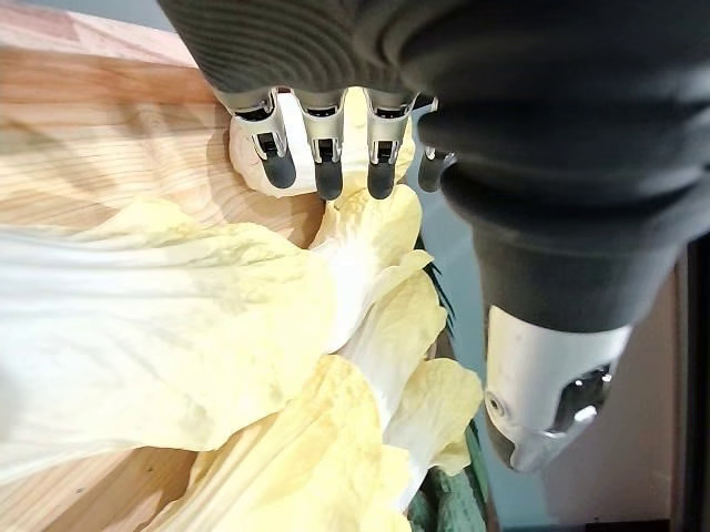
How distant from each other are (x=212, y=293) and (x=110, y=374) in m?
0.056

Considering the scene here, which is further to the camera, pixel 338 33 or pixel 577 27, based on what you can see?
pixel 338 33

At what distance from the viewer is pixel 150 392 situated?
0.485 ft

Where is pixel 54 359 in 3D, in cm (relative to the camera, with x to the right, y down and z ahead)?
(-11.8, 3.2, 12.7)

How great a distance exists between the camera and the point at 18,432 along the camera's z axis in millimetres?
116

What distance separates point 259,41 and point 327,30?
0.060ft

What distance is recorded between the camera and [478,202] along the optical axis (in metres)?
0.065

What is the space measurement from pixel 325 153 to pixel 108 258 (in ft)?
0.367

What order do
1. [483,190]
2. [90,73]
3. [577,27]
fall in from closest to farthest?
[577,27] → [483,190] → [90,73]

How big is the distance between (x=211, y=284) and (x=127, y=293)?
3.7 centimetres

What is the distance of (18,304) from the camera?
0.120 m

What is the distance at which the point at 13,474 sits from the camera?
12.8 centimetres

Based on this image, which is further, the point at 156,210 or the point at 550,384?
the point at 156,210

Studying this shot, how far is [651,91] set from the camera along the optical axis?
44 millimetres

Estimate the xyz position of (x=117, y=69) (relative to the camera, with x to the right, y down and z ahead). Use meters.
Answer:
(-0.128, -0.107, 0.173)

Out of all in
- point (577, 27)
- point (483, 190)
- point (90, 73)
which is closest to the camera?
point (577, 27)

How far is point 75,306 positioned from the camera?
135 mm

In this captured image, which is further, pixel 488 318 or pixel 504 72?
pixel 488 318

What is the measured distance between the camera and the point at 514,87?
0.162 feet

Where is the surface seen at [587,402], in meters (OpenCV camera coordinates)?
(0.054, 0.031, 0.081)

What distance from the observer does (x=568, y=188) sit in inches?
2.11

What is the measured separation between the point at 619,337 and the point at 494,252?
1.30 inches
